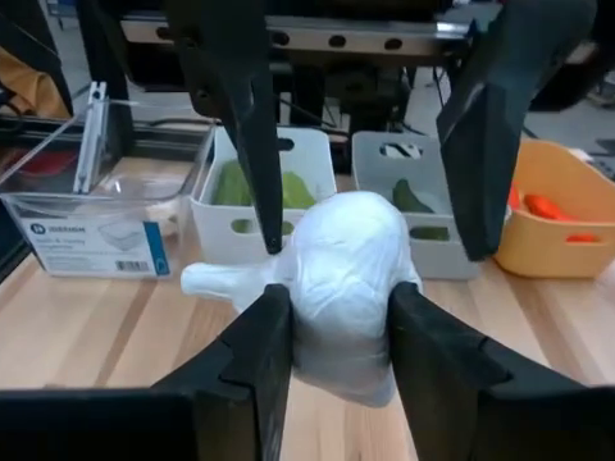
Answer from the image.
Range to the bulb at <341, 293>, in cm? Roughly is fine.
9 centimetres.
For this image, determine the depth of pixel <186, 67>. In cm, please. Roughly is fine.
14 centimetres.
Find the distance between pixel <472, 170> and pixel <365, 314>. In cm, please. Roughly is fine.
6 centimetres.
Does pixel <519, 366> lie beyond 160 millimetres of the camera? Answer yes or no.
No.
